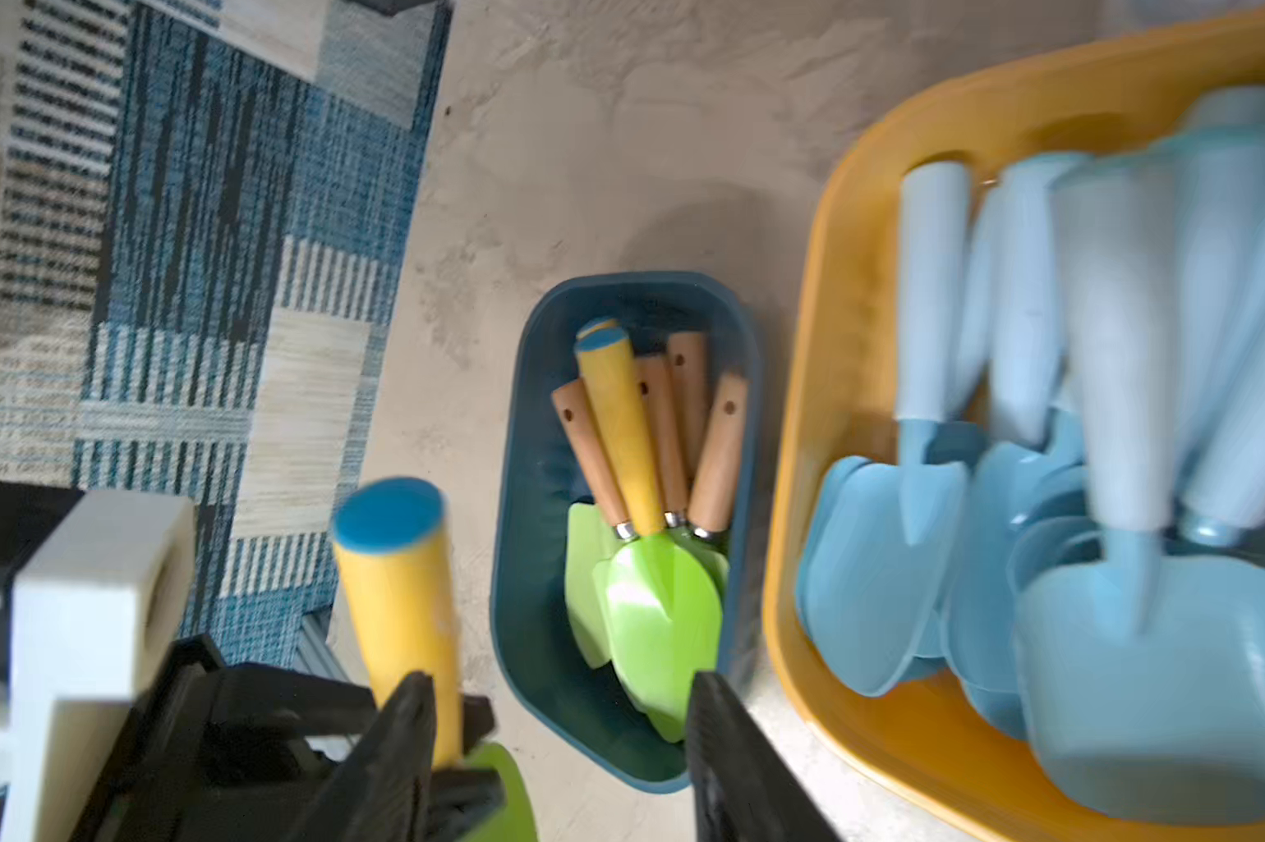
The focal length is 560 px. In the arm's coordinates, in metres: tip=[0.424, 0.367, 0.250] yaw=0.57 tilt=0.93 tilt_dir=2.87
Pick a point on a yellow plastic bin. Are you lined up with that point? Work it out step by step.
Yellow plastic bin: at (1103, 94)
Where the gripper would land if it went straight down: (854, 599)
Error right in the picture ≈ 0.093 m
Error up in the picture ≈ 0.165 m
Picture right, in the arm's axes = (cos(yaw), sin(yaw)) = (cos(0.57), sin(0.57)) = (0.842, 0.540)
Picture up, in the arm's axes = (-sin(yaw), cos(yaw)) = (-0.540, 0.842)
Move = error right * picture right + error up * picture up = 0.093 * (0.842, 0.540) + 0.165 * (-0.540, 0.842) = (-0.011, 0.189) m
Goal = tip + move = (0.424, 0.367) + (-0.011, 0.189) = (0.413, 0.556) m
Distance to move = sqrt((-0.011)^2 + 0.189^2) = 0.189 m
Lined up (within 0.02 m)? 0.189 >= 0.02, so no
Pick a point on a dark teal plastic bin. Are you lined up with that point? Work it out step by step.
Dark teal plastic bin: at (660, 304)
Where the gripper would land if it went straight down: (854, 599)
Error right in the picture ≈ -0.095 m
Error up in the picture ≈ 0.143 m
Picture right, in the arm's axes = (cos(yaw), sin(yaw)) = (cos(0.57), sin(0.57)) = (0.842, 0.540)
Picture up, in the arm's axes = (-sin(yaw), cos(yaw)) = (-0.540, 0.842)
Move = error right * picture right + error up * picture up = -0.095 * (0.842, 0.540) + 0.143 * (-0.540, 0.842) = (-0.157, 0.069) m
Goal = tip + move = (0.424, 0.367) + (-0.157, 0.069) = (0.267, 0.436) m
Distance to move = sqrt((-0.157)^2 + 0.069^2) = 0.171 m
Lined up (within 0.02 m)? 0.171 >= 0.02, so no
